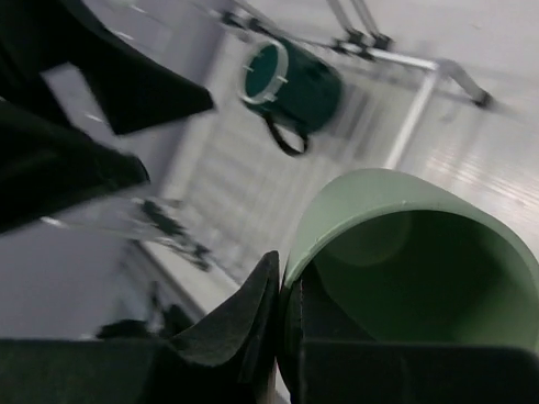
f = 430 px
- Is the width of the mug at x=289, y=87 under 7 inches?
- Yes.
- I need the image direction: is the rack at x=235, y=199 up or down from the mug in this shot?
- Down.
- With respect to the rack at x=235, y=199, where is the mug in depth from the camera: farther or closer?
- Closer.
